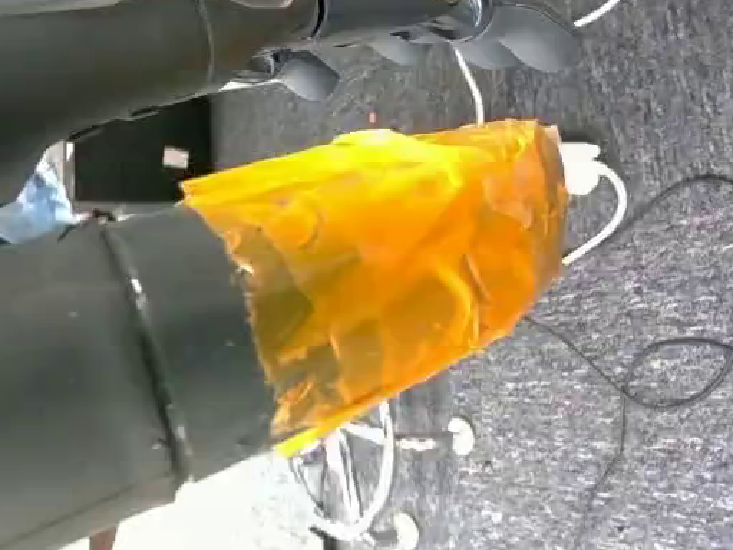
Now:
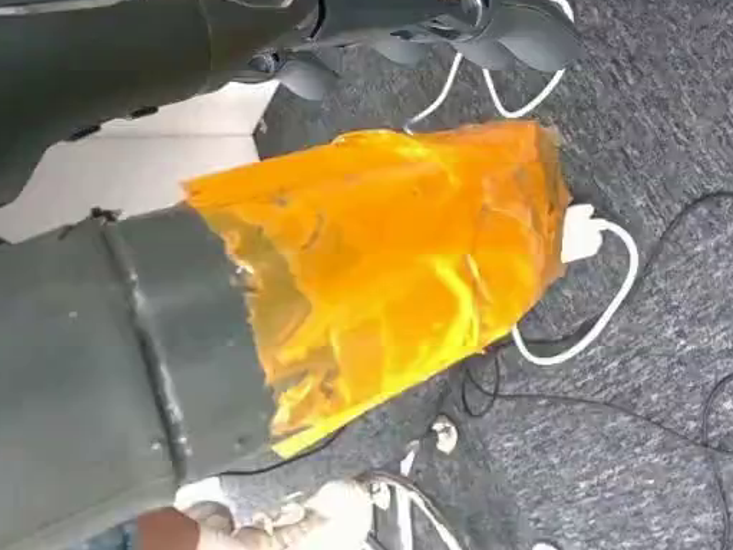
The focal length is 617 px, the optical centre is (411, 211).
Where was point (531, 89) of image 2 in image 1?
[581, 7]
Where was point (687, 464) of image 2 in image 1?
[603, 399]
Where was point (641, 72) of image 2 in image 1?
[695, 29]
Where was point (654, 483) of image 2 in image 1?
[570, 404]
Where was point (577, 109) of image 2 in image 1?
[618, 45]
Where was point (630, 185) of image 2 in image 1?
[642, 140]
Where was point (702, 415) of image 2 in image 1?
[630, 365]
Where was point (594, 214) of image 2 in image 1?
[598, 157]
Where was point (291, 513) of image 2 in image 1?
hidden
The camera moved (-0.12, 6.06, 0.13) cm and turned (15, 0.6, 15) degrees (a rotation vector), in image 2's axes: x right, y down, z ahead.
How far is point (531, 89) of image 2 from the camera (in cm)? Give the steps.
Match in image 1: (581, 7)
Lens distortion: small
Corrected for the turn = (581, 7) rotated by (-15, -0.6, -15) degrees = (530, 141)
Shift in y = 141 - 89 = 52 px
Pixels from centre = 141 - 211 = -70 px
Depth = (focal length * move down - pixels from centre * move ahead) / shift = (617 * 6.06 - (-70) * 0.13) / 52 = (3739.02 - (-9.1)) / 52 = 3748.12 / 52 = 72.1 cm
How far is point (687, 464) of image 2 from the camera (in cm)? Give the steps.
Match in image 1: (603, 399)
Lens distortion: small
Corrected for the turn = (603, 399) rotated by (-15, -0.6, -15) degrees = (686, 527)
Shift in y = 527 - 464 = 63 px
Pixels from centre = 527 - 211 = 316 px
Depth = (focal length * move down - pixels from centre * move ahead) / shift = (617 * 6.06 - 316 * 0.13) / 63 = (3739.02 - 41.08) / 63 = 3697.94 / 63 = 58.7 cm
